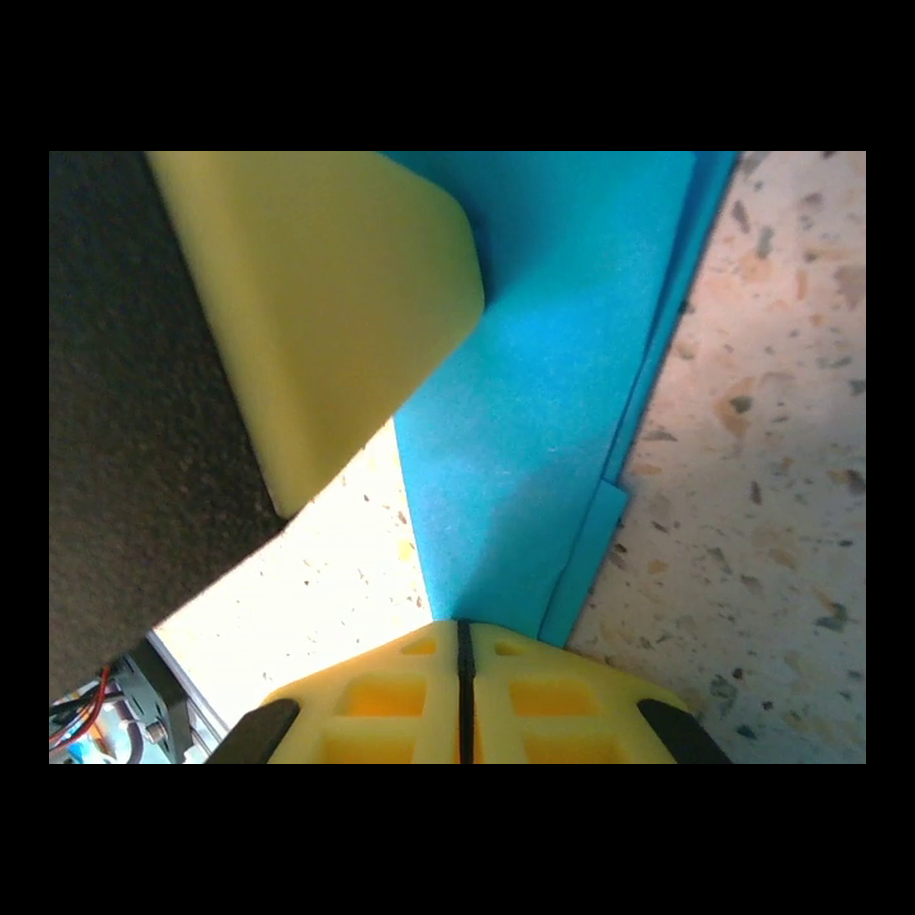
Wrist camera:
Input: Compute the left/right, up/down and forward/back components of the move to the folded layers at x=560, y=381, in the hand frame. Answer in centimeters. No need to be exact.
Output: 1 centimeter to the right, 5 centimeters up and 1 centimeter back
